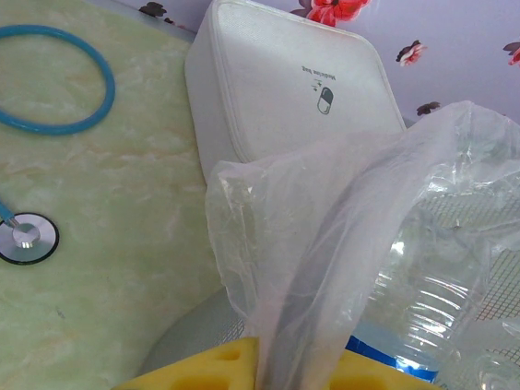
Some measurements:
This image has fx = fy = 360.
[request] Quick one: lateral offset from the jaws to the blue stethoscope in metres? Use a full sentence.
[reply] The lateral move that lines the hand up with the blue stethoscope is 0.204 m to the left.
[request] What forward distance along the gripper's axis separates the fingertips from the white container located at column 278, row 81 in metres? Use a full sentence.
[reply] Depth-wise, along the approach, the white container lies in front of the fingers by 0.339 m.
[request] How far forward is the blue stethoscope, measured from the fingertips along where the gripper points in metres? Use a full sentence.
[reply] The approach-axis offset between the TCP and the blue stethoscope is 0.174 m.
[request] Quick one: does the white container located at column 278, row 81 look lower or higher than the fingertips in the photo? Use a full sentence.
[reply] In the photo, the white container located at column 278, row 81 appears higher than the fingertips.
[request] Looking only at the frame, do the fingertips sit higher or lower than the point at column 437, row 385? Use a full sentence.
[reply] The fingertips are higher in the frame.
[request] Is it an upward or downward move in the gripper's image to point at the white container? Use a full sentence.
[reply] To point straight at the white container, the robot's hand shifts in its camera picture up.
